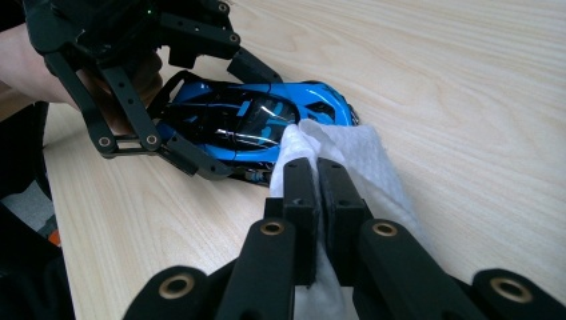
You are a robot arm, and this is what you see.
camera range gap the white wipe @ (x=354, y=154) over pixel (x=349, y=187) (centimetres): 4
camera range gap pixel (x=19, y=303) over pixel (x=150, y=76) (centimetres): 7
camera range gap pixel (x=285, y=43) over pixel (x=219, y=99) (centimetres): 7
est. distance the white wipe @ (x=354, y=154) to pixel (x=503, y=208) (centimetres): 7
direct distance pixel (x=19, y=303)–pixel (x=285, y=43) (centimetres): 35
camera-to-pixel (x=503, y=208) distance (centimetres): 13
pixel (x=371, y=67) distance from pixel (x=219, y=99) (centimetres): 11
